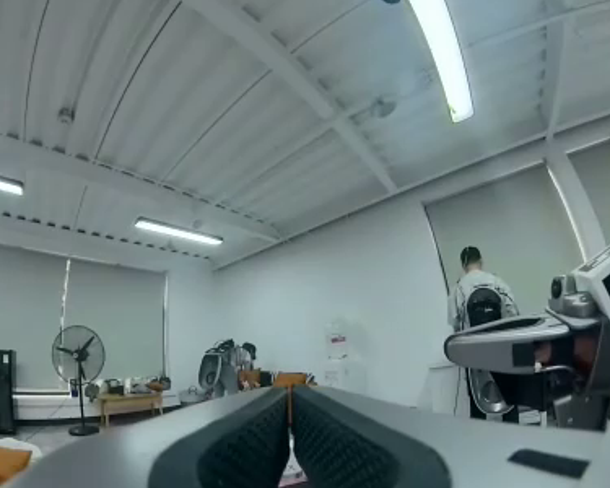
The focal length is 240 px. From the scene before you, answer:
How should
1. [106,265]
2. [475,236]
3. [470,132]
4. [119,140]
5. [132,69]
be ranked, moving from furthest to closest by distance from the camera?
[106,265] → [475,236] → [470,132] → [119,140] → [132,69]

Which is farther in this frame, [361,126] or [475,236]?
[475,236]

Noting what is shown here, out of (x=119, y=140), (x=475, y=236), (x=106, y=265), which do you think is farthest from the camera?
(x=106, y=265)

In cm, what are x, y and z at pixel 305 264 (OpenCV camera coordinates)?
(0.3, 30.2, 361.8)

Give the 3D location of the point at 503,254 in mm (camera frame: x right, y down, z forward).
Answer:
(2195, 89, 2336)

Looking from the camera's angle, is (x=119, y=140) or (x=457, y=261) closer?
(x=119, y=140)

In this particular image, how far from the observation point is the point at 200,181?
2.523 meters

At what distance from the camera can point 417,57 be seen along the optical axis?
147.3 centimetres

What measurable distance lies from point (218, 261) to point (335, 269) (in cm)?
251.0

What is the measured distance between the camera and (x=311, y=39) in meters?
1.329

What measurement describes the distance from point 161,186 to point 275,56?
1.898m

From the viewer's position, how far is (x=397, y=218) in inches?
119.12

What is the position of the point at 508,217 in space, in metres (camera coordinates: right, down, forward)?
(2.291, -0.326, 2.362)

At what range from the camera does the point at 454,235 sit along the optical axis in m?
2.670

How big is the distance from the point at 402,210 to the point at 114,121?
10.416 ft

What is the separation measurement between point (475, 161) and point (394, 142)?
1.031 m

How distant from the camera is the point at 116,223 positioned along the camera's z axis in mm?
2980

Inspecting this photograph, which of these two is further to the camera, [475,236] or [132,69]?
[475,236]

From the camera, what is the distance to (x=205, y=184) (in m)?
2.598

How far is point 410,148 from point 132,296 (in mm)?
4536

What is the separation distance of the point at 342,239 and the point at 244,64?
244.4 cm

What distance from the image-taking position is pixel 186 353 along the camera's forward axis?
3.834 metres

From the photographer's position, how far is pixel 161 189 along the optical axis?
7.904 feet
